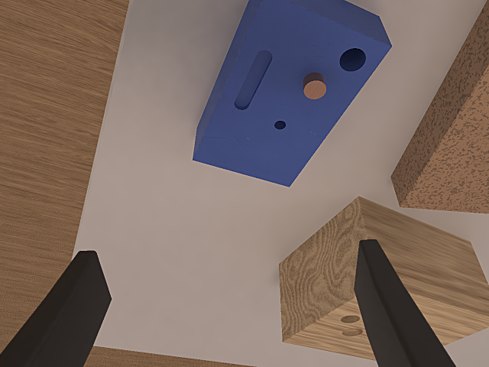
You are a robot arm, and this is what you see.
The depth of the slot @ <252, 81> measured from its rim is 0.3 cm.
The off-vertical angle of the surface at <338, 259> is 0 degrees.
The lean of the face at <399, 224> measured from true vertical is 0 degrees.
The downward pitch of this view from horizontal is 41 degrees.
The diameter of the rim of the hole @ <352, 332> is 1.8 cm.
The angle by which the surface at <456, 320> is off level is 0 degrees.
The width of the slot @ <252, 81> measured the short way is 0.8 cm.
